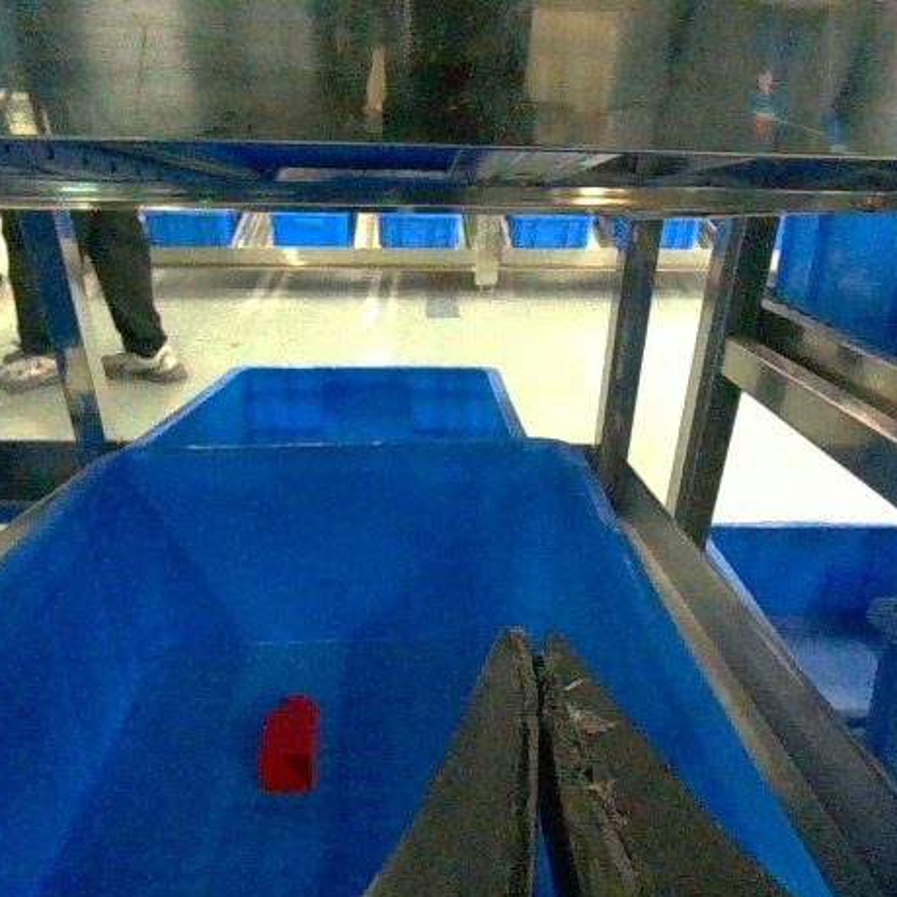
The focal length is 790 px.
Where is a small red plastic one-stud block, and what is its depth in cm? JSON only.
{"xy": [291, 732], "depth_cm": 48.1}
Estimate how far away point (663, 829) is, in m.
0.067
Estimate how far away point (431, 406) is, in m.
1.003
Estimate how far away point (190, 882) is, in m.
0.422
